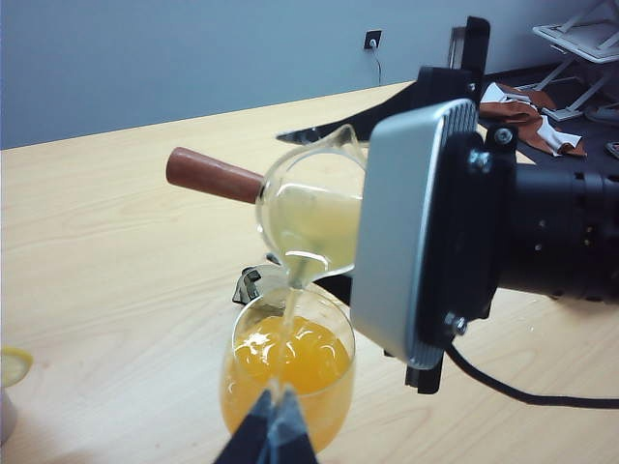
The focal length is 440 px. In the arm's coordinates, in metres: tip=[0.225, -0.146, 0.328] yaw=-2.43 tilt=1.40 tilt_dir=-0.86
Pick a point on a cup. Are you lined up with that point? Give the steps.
Cup: at (312, 208)
Going straight down, the gripper lands: below the image
Offset right in the image ≈ 0.007 m
Offset up in the image ≈ 0.110 m
Image right, in the arm's axes = (cos(yaw), sin(yaw)) = (cos(-2.43), sin(-2.43)) = (-0.757, -0.653)
Image up, in the arm's axes = (-sin(yaw), cos(yaw)) = (0.653, -0.757)
Move = offset right * image right + offset up * image up = 0.007 * (-0.757, -0.653) + 0.110 * (0.653, -0.757) = (0.067, -0.088) m
Goal = tip + move = (0.225, -0.146) + (0.067, -0.088) = (0.292, -0.234) m
Length of the move = sqrt(0.067^2 + (-0.088)^2) = 0.111 m
Lined up (within 0.02 m)? 0.111 >= 0.02, so no
